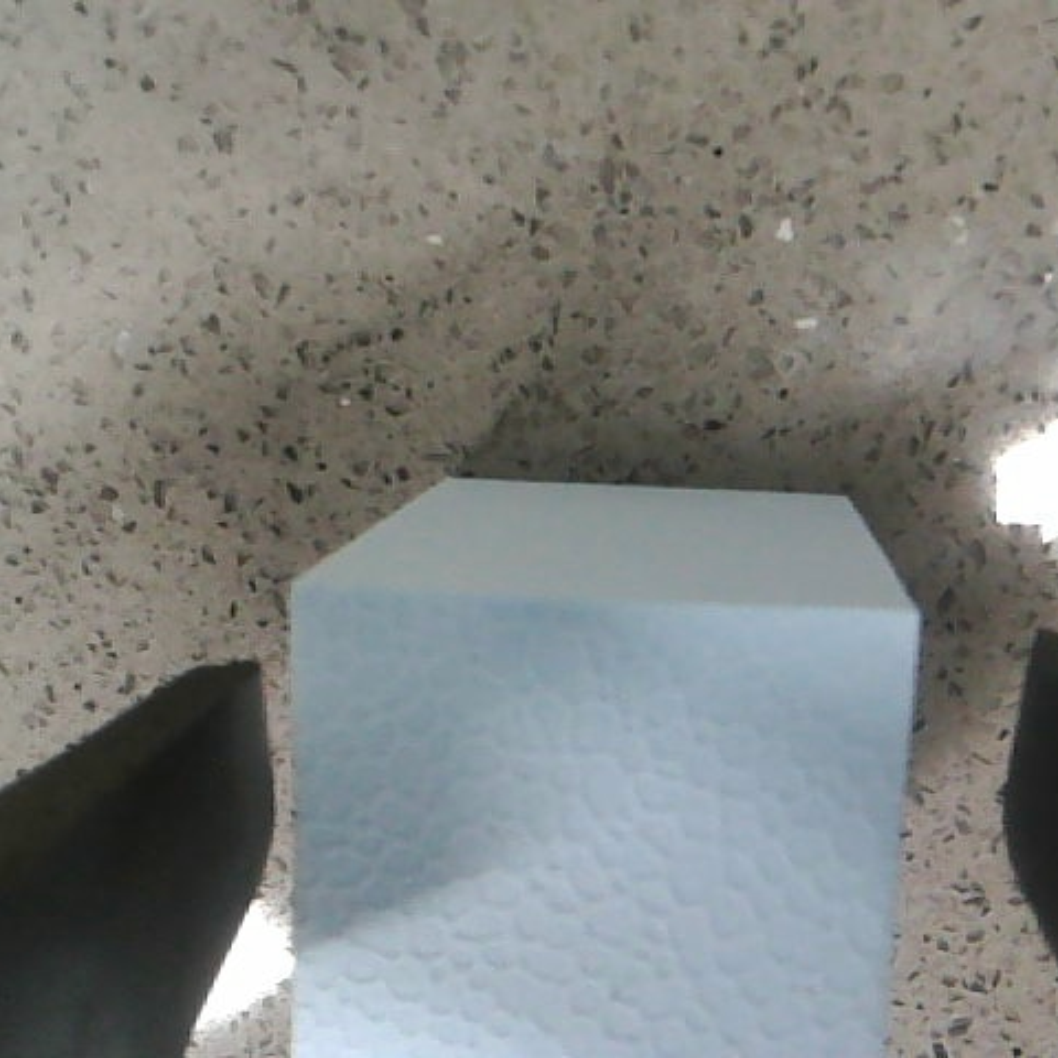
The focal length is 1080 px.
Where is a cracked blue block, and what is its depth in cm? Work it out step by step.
Location: (605, 715)
Opposite edges: (298, 769), (904, 769)
Size in pixels = 904 - 298 = 606 px
True size ≈ 5.7 cm
Depth = focal length × true size / size in pixels = 1080 × 5.7 / 606 = 10.2 cm
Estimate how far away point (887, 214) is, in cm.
15.1
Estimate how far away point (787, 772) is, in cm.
10.0
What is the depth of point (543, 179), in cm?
15.5
